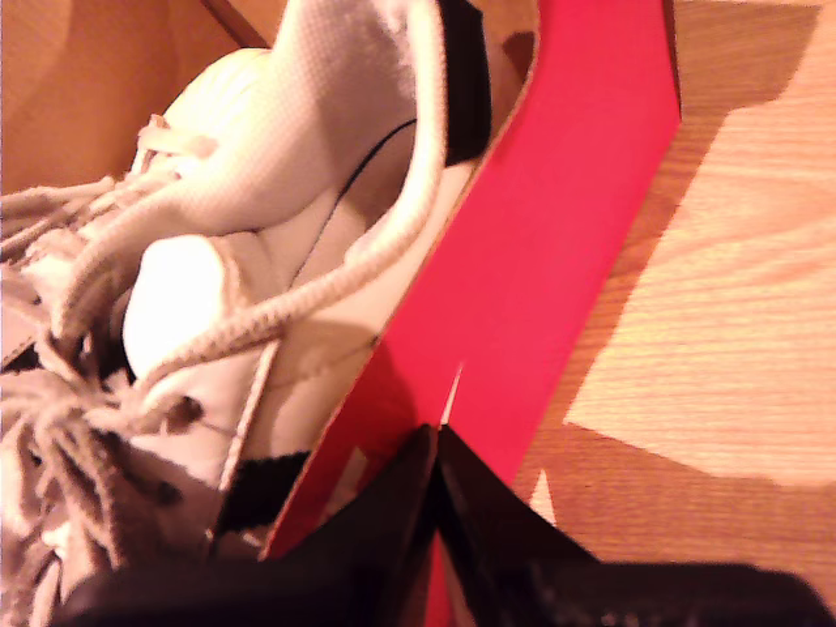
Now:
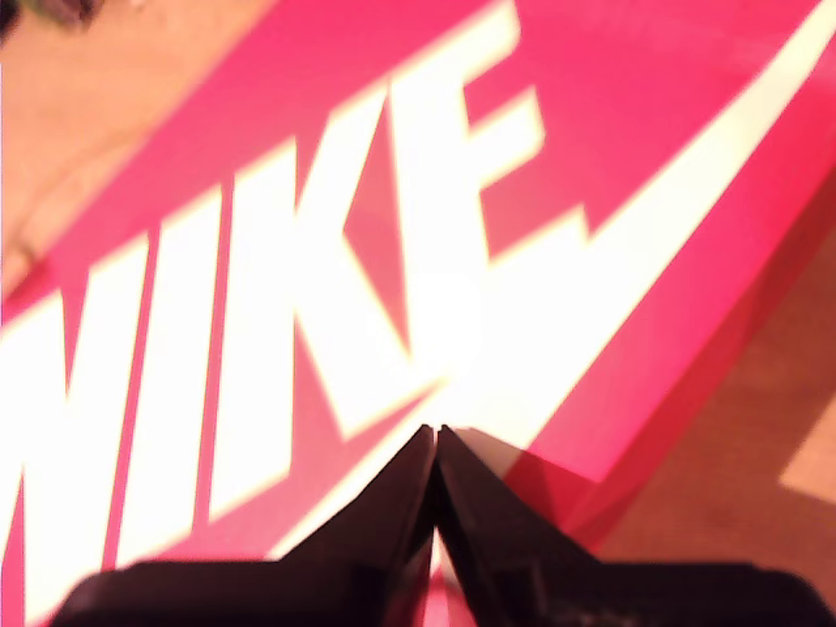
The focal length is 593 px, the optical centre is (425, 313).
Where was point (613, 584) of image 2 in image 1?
on the gripper
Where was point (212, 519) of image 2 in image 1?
out of view
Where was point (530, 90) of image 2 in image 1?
out of view
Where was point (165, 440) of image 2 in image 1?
out of view
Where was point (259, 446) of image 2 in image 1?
out of view
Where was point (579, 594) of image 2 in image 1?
on the gripper
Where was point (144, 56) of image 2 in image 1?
out of view
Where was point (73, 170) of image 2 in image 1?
out of view
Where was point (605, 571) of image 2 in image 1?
on the gripper
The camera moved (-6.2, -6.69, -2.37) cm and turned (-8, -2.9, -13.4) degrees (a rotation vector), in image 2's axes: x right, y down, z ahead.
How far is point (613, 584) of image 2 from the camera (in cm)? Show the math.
In image 1: it moves with the camera, so can't triangulate
Depth ~ 5.5 cm
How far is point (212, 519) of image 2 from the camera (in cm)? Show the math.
In image 1: out of view, so can't triangulate
Depth ~ 17.0 cm
